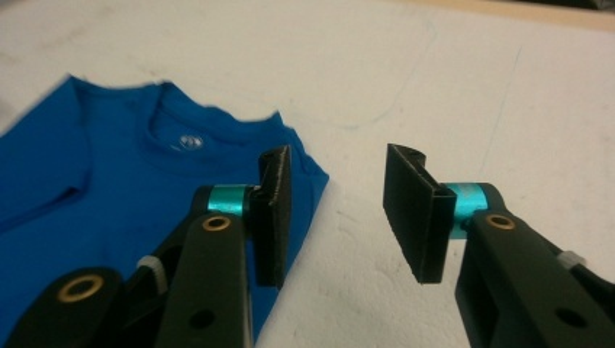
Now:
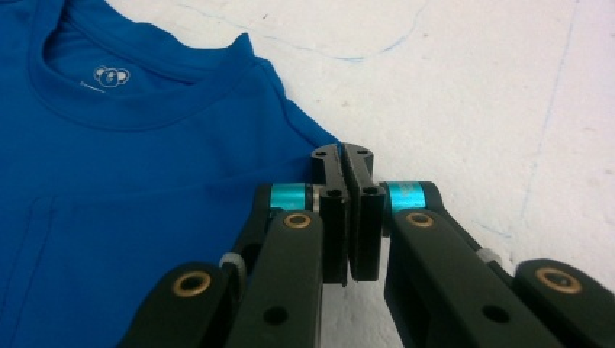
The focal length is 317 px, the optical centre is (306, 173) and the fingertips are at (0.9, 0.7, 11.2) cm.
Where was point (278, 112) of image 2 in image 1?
[300, 163]
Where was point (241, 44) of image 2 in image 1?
[274, 118]
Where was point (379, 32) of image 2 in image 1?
[369, 108]
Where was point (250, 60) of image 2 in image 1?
[280, 128]
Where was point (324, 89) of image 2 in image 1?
[331, 147]
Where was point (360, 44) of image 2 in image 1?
[356, 116]
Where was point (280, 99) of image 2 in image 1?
[299, 154]
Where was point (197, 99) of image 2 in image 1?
[247, 154]
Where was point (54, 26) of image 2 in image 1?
[152, 111]
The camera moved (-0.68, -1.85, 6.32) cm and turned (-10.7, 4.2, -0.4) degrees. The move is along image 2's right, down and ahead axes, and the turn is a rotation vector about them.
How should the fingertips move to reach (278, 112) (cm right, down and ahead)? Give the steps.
Match in image 1: (300, 163)
Lens distortion: small, but there's too little parallax to triangulate reliably
Depth ≈ 13.0 cm
Right of the camera = (x - centre x) × depth / focal length = (278 - 306) × 13.0 / 317 = -1.1 cm
Down from the camera = (y - centre y) × depth / focal length = (112 - 173) × 13.0 / 317 = -2.5 cm
From the fingertips = (right, down, depth) - fingertips = (-1.1, -2.5, 13.0) - (0.9, 0.7, 11.2) = (-2.0, -3.2, 1.8) cm
Between the fingers? no
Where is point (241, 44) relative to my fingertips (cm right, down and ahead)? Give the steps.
Match in image 1: (274, 118)
Lens distortion: small
With the camera's turn undone = (274, 118) rotated by (10.7, -4.2, 0.4) degrees = (249, 53)
Shift in y = 53 - 44 = 9 px, too small to triangulate
Depth ≈ 14.1 cm
Right of the camera = (x - centre x) × depth / focal length = (241 - 306) × 14.1 / 317 = -2.9 cm
Down from the camera = (y - centre y) × depth / focal length = (44 - 173) × 14.1 / 317 = -5.7 cm
From the fingertips = (right, down, depth) - fingertips = (-2.9, -5.7, 14.1) - (0.9, 0.7, 11.2) = (-3.8, -6.4, 2.9) cm
Between the fingers? no
